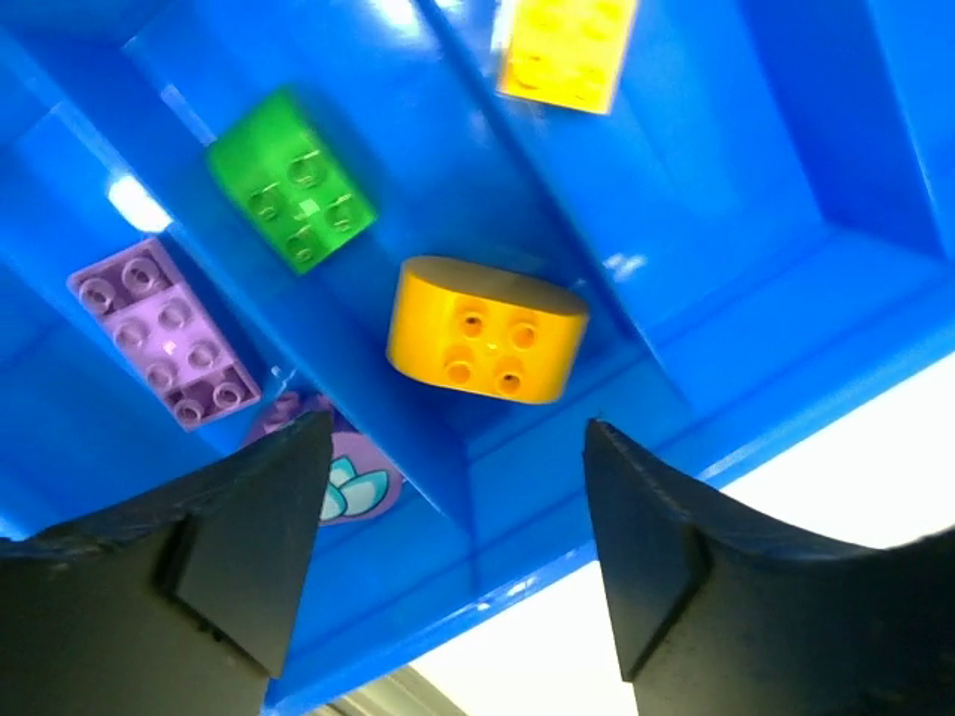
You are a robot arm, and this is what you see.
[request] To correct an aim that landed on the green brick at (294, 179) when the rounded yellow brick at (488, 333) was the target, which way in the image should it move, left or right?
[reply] right
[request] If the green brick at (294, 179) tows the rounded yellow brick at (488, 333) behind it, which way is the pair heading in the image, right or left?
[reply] left
